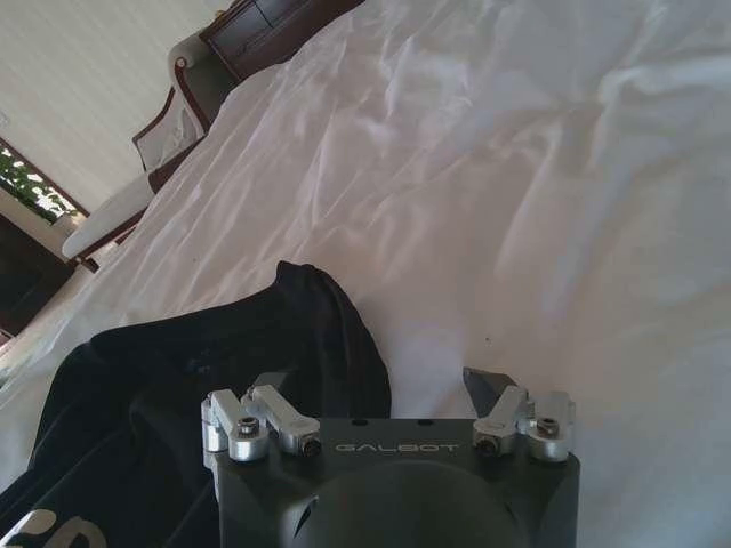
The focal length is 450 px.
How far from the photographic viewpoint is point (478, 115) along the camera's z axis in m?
0.377

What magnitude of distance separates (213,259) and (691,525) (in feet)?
1.507

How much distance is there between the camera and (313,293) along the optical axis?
28.2cm

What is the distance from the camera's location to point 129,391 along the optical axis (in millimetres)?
332

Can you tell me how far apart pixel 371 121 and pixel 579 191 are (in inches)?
11.65

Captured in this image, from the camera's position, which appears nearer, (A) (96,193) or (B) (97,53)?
(B) (97,53)

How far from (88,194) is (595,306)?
4434 mm

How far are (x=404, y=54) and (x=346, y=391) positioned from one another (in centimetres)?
52.0

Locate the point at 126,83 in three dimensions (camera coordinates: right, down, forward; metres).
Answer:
(-1.716, -1.428, 3.251)

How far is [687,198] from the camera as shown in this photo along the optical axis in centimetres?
20.5

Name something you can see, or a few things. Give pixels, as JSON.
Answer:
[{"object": "shirt", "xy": [205, 387]}]

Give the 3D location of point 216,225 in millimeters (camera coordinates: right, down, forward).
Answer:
(-180, -66, 559)

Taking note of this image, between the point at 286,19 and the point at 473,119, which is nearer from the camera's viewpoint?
the point at 473,119

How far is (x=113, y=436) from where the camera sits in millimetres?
305

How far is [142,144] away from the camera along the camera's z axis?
11.269 ft

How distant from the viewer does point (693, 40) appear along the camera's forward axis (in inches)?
11.24

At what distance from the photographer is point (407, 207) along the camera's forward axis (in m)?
0.341

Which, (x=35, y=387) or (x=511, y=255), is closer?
(x=511, y=255)
